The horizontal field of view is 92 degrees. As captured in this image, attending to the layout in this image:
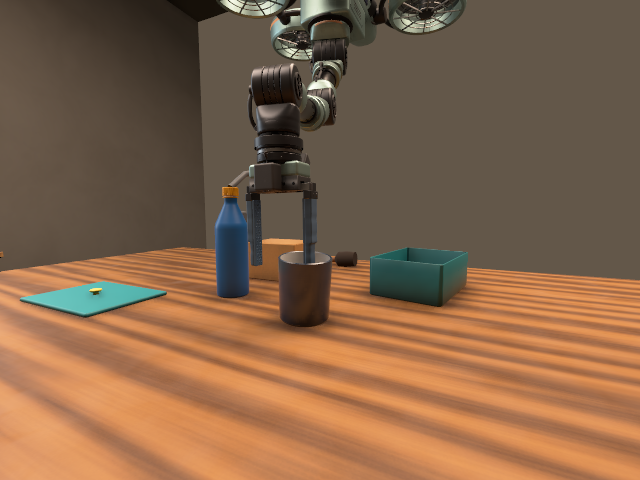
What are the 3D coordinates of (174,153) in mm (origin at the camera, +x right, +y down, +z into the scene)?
(-1331, -791, 2818)

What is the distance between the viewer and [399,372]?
1.049 ft

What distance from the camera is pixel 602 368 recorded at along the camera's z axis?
0.327 meters

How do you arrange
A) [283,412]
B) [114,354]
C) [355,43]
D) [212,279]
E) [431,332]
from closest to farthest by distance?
[283,412] < [114,354] < [431,332] < [212,279] < [355,43]

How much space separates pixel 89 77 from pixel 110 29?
43.5 centimetres

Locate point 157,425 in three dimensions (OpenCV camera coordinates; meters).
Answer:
(-0.127, 0.145, 0.241)

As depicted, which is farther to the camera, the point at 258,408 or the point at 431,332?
the point at 431,332

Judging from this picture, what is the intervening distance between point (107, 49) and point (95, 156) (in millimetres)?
801

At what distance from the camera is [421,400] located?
273 millimetres

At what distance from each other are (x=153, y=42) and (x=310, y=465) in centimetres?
330.0

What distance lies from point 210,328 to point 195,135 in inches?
119.20

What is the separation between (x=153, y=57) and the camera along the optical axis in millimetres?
2594

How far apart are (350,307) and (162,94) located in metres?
2.929

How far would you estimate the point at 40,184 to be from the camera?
1941 mm

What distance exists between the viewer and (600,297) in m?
0.590

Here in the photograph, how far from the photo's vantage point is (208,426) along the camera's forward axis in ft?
0.789

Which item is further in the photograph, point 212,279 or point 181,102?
point 181,102

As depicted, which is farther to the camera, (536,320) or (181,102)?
(181,102)

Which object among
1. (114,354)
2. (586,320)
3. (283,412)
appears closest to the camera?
(283,412)

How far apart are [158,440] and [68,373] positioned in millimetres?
169

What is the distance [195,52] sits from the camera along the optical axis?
2985mm

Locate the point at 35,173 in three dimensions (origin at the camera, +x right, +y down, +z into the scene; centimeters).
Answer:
(-176.9, -41.4, 191.6)

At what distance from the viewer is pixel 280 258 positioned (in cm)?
44.5
